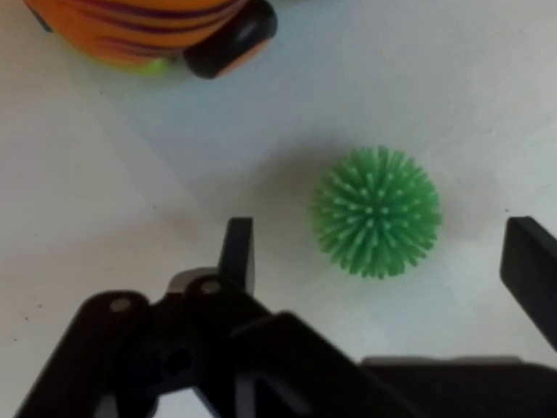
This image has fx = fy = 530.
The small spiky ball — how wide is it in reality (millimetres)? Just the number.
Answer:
38
